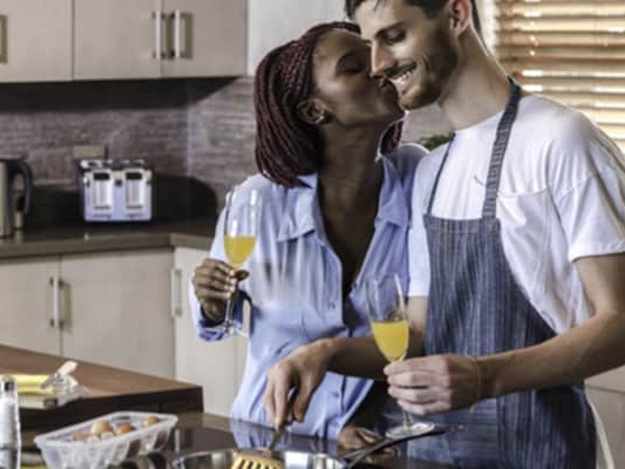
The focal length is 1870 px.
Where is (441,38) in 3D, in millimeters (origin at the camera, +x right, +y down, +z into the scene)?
(218, -332, 3172)

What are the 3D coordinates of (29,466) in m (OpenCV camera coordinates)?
(-0.45, 0.37, 2.97)

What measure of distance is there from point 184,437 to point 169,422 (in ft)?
0.28

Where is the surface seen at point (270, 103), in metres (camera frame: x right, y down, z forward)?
(-0.08, -0.26, 3.72)

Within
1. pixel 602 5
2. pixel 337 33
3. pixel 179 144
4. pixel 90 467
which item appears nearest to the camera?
pixel 90 467

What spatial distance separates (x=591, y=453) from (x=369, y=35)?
807 millimetres

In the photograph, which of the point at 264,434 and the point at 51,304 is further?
the point at 51,304

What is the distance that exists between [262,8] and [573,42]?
164 cm

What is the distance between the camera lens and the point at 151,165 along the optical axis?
746cm

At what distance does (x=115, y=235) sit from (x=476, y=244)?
374 centimetres

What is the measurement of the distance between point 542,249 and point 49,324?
370 centimetres

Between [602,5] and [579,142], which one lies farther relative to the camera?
[602,5]

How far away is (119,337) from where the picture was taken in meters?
6.80

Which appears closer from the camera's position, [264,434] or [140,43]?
[264,434]

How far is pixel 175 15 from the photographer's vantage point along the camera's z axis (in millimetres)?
7197

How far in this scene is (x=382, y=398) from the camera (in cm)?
366

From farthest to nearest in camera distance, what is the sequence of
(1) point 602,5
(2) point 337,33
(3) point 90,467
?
(1) point 602,5 → (2) point 337,33 → (3) point 90,467

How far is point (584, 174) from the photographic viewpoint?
120 inches

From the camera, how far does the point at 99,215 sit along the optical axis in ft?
23.4

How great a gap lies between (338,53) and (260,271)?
0.46 metres

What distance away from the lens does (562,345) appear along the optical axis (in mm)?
2980

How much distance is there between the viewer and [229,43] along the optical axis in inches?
293

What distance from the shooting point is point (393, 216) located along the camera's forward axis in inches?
145
